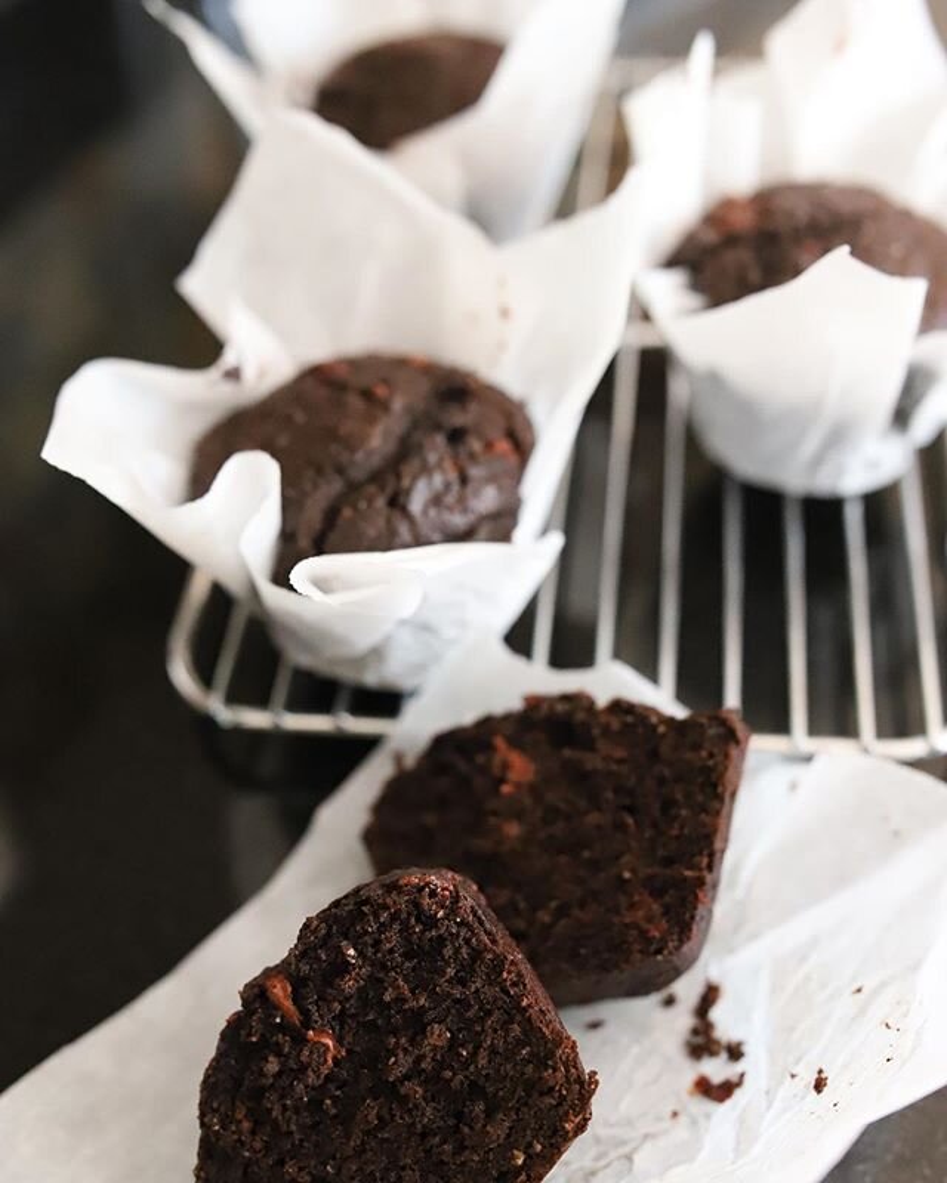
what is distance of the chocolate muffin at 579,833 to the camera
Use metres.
Along the camera's viewing axis, the chocolate muffin at 579,833 is 0.374 metres out.

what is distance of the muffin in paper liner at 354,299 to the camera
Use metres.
Along the camera's viewing axis, the muffin in paper liner at 354,299 is 0.448 metres out.

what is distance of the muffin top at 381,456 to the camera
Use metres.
Along the camera's viewing axis, the muffin top at 381,456 is 0.397 metres out.

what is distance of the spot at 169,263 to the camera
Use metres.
Along the camera's viewing axis, the spot at 169,263 is 0.531 metres out.

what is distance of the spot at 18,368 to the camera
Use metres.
Along the camera's viewing axis, the spot at 18,368 is 0.507 metres out.

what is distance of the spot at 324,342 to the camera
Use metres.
Along the camera's viewing axis, the spot at 324,342 is 0.453 metres out.

